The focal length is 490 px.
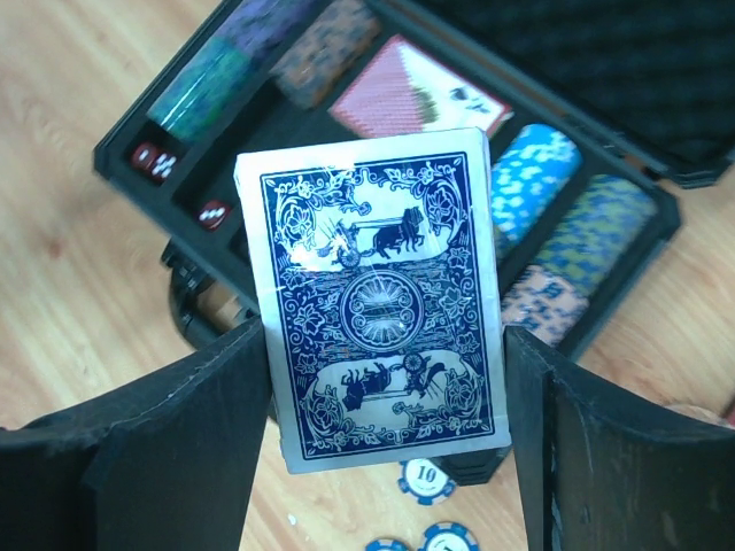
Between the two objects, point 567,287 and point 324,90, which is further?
point 324,90

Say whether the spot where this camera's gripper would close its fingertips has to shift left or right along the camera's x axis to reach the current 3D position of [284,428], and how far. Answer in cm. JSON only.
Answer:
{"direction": "left", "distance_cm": 2.3}

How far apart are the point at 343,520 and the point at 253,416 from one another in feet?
0.937

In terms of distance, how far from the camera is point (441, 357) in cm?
13.4

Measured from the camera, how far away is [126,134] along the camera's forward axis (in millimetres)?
348

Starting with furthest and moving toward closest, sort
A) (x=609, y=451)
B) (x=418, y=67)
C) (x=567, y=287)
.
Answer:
(x=418, y=67) > (x=567, y=287) > (x=609, y=451)

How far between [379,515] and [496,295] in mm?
249

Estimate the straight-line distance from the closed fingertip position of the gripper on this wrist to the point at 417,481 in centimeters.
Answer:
21.1

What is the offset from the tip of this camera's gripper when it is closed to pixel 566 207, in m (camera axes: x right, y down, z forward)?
(0.111, -0.057, 0.132)

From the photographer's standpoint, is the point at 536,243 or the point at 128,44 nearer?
the point at 536,243

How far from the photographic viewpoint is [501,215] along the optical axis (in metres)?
0.272

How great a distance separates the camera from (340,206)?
0.132 meters

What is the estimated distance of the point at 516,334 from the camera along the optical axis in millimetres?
127

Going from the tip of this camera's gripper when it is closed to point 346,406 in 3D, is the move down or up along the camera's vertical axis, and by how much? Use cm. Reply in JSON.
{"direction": "down", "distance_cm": 1.9}

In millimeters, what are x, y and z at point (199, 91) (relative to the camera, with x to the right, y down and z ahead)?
(-107, -118, 324)

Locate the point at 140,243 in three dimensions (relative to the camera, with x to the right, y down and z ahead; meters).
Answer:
(-0.172, -0.024, 0.390)

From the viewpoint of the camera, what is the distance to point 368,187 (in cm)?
13.1

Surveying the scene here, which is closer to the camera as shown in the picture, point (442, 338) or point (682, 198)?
point (442, 338)

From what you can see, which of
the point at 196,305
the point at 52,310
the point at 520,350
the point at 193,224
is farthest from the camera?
the point at 52,310

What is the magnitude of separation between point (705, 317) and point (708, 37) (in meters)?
0.172

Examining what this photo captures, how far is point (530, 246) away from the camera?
0.282 m

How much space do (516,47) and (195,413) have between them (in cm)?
30.4

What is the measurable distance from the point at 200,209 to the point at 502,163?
0.656 feet

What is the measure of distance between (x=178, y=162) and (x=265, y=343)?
0.254 metres

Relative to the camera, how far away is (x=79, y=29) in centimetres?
43.3

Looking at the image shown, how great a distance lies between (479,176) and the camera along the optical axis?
12.9cm

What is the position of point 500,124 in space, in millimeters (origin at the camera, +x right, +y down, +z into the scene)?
(81, -91, 292)
